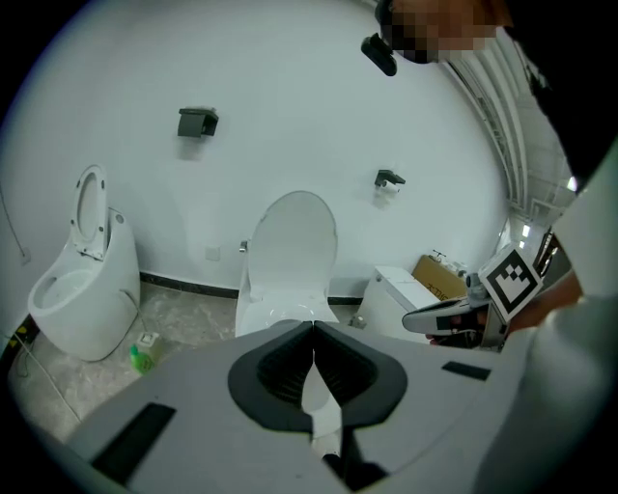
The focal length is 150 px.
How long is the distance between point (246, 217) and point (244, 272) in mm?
370

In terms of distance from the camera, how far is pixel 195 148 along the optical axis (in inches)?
21.35

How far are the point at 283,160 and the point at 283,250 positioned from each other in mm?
493

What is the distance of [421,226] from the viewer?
3.657 ft

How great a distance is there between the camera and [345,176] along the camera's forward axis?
0.800 metres

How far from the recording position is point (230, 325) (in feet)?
2.475

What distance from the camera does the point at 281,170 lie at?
71.1 centimetres

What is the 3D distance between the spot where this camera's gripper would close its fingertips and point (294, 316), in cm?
44.9

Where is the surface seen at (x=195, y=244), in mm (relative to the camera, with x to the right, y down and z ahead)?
(-691, -20, 744)

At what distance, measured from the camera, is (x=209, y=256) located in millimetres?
793

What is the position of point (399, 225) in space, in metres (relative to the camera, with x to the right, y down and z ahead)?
(0.699, -0.180, 1.045)

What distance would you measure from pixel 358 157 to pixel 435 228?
107.3cm

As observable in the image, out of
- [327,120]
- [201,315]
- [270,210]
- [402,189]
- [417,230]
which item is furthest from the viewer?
[417,230]

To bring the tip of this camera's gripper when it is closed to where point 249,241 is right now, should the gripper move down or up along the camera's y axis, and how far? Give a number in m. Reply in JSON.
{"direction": "up", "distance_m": 0.077}

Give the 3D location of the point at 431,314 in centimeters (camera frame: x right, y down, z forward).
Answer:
(15.4, 8.5, 14.6)

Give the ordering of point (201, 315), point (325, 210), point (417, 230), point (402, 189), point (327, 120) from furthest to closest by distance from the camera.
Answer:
point (417, 230)
point (402, 189)
point (201, 315)
point (327, 120)
point (325, 210)

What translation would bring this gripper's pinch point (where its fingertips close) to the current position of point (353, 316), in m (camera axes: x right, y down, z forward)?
(0.200, 0.281, 0.543)

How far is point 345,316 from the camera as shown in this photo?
3.699 feet

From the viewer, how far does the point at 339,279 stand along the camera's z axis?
3.679 ft

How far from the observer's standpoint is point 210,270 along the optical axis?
0.835 m

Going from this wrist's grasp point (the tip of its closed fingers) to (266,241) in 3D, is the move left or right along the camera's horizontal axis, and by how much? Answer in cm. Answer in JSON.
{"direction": "left", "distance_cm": 16.7}

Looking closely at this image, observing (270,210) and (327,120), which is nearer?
(270,210)

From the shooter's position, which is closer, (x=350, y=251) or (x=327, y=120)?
(x=327, y=120)

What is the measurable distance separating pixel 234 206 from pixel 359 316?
0.853m

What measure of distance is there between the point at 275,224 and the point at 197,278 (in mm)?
768

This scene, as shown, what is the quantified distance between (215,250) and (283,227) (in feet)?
1.801

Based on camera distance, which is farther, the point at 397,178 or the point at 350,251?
the point at 350,251
